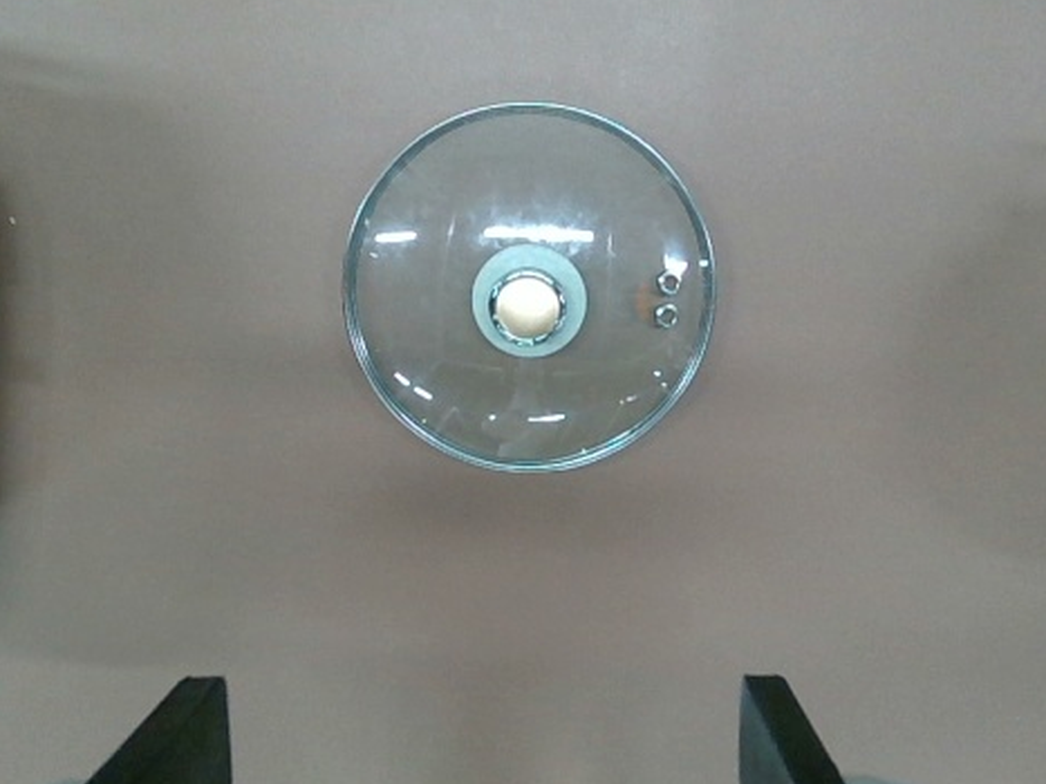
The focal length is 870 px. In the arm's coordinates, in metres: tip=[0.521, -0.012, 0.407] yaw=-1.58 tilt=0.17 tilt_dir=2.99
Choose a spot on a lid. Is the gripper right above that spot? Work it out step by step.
Lid: pixel (531, 263)
Going straight down, the gripper lands at: (538, 320)
Gap right in the picture ≈ -0.004 m
Gap up in the picture ≈ 0.030 m
Picture right, in the arm's axes = (cos(yaw), sin(yaw)) = (cos(-1.58), sin(-1.58)) = (-0.009, -1.000)
Picture up, in the arm's axes = (-sin(yaw), cos(yaw)) = (1.000, -0.009)
Move = gap right · picture right + gap up · picture up = -0.004 · (-0.009, -1.000) + 0.030 · (1.000, -0.009) = (0.030, 0.004) m
New position = tip + move = (0.521, -0.012) + (0.030, 0.004) = (0.551, -0.008) m
Length of the move = √(0.030² + 0.004²) = 0.030 m
Lined up (within 0.02 m)? 0.030 ≥ 0.02, so no
